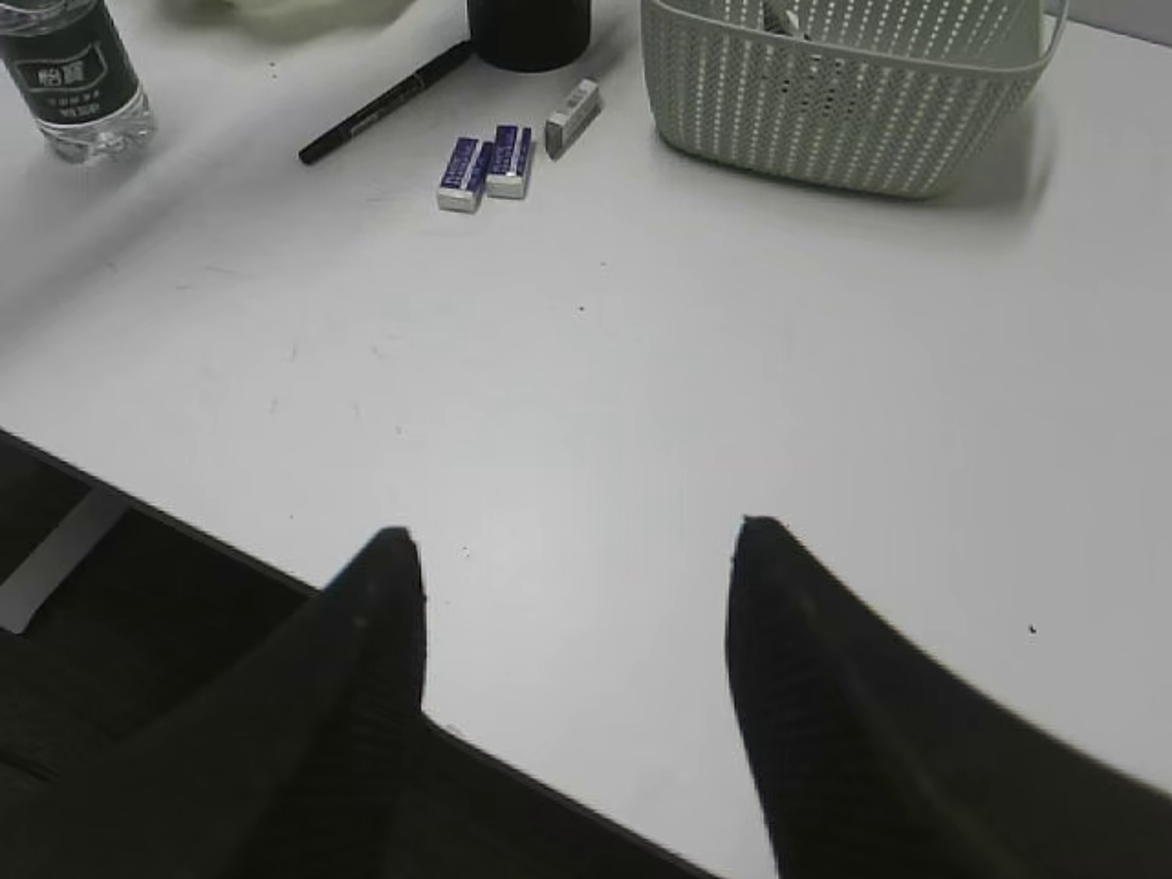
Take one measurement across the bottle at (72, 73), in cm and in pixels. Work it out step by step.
Actual size ~ 5.7 cm
Edge pixels: (22, 96), (126, 49)
Size in the image = sqrt((126 - 22)**2 + (96 - 49)**2) = 114 px
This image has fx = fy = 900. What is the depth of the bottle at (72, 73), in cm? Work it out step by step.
Distance = focal length * actual size / size in the image = 900 * 5.7 / 114 = 45.0 cm
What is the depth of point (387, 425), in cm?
39.8
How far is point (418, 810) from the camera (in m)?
1.04
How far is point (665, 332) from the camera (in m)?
0.43
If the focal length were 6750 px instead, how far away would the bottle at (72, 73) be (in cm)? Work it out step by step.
Distance = focal length * actual size / size in the image = 6750 * 5.7 / 114 = 337.5 cm
